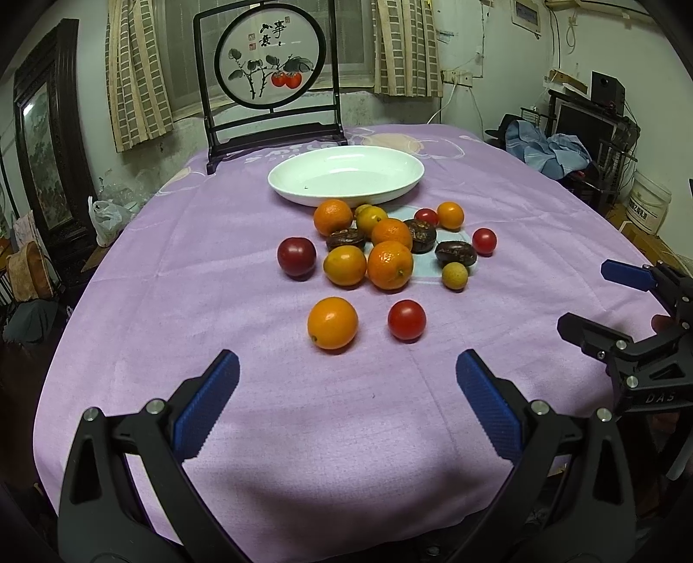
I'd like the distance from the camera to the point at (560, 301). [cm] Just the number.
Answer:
21
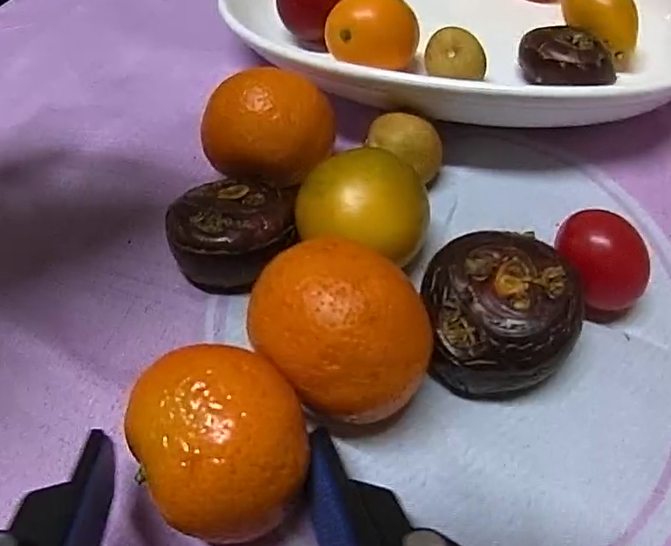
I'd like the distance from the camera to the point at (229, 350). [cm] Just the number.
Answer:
11
